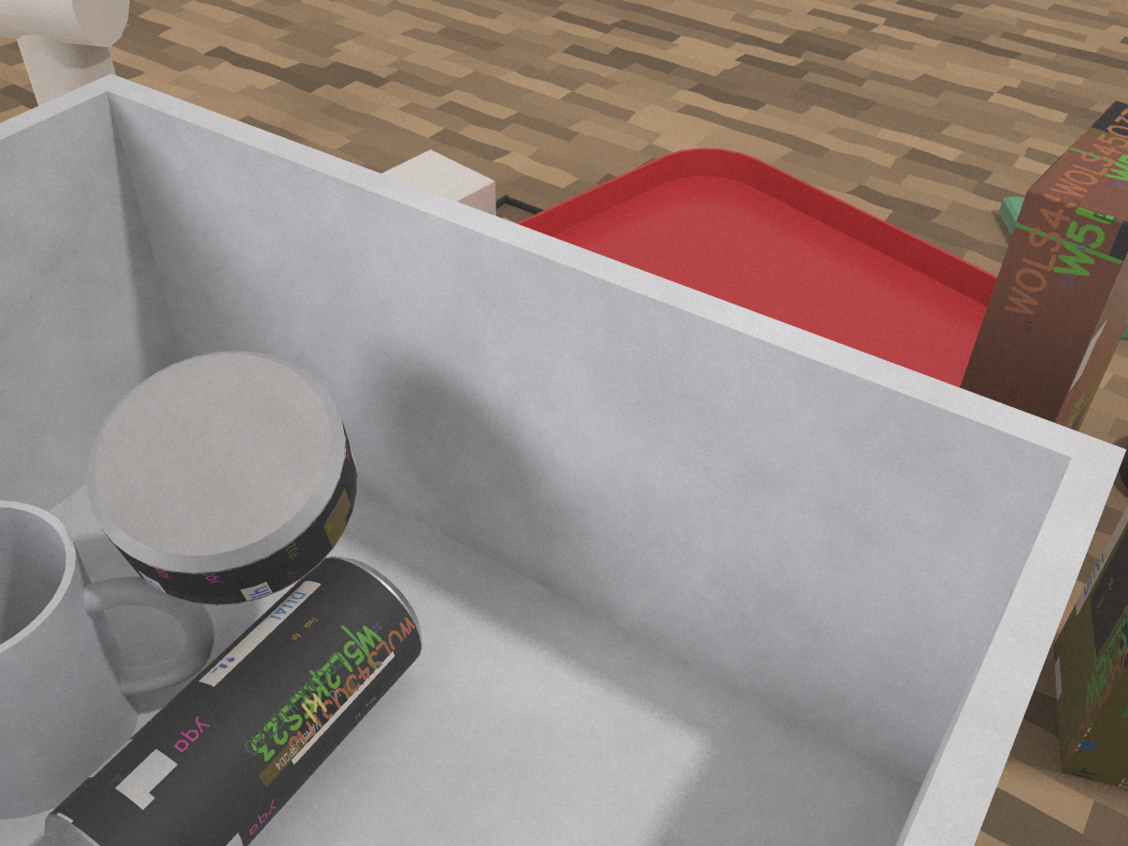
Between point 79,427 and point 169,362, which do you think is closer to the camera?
point 79,427

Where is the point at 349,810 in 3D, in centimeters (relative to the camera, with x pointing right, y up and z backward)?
(-7.7, -13.8, -39.0)

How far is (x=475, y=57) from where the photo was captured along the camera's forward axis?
863 mm

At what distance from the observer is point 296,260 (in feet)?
1.415

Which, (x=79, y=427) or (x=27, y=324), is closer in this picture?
(x=27, y=324)

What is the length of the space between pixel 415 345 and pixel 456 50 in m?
0.527

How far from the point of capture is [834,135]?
777 millimetres

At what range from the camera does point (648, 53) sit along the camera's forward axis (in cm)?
87.5

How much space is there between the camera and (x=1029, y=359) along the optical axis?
0.415 m

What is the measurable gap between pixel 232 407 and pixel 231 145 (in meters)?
0.109

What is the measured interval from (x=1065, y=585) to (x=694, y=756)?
7.39 inches

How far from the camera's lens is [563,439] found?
402 mm

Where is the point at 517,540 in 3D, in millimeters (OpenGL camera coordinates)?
(-19, -49, -458)

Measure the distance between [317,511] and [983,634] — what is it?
21.5 cm

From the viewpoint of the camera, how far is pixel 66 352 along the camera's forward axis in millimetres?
468

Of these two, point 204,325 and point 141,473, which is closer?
point 141,473

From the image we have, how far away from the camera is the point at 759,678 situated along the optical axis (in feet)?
1.375
